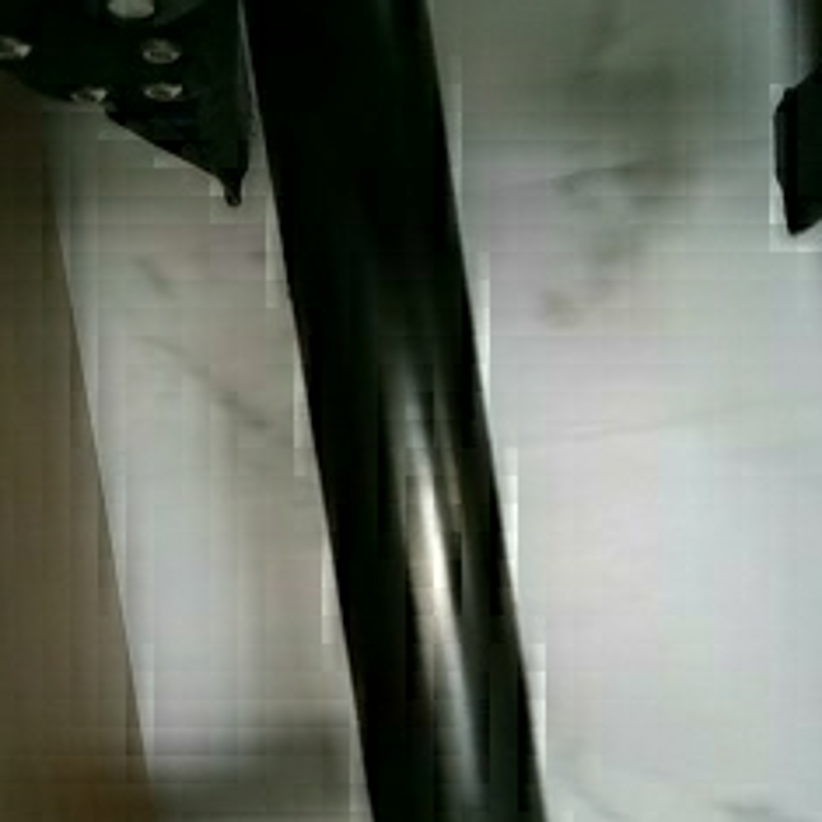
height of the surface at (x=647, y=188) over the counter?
Around 0.000 m.
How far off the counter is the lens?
Around 0.206 m.
